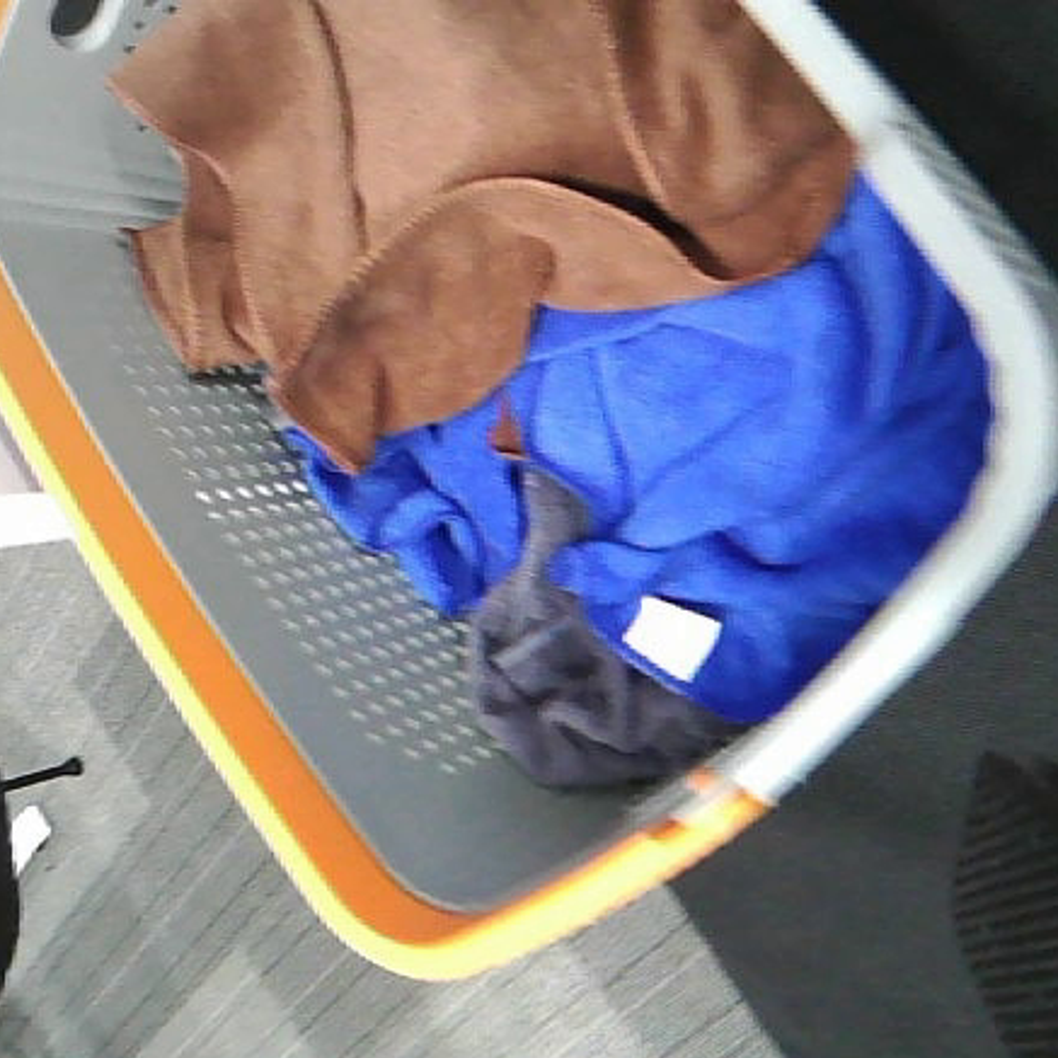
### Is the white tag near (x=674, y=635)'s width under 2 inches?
yep

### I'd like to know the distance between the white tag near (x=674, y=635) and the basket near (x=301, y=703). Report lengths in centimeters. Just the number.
12.7

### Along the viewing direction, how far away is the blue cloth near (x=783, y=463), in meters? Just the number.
0.375

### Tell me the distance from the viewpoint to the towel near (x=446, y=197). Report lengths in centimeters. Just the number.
39.1

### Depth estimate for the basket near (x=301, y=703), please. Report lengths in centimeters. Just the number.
39.6

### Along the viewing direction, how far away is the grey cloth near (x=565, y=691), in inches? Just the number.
17.2

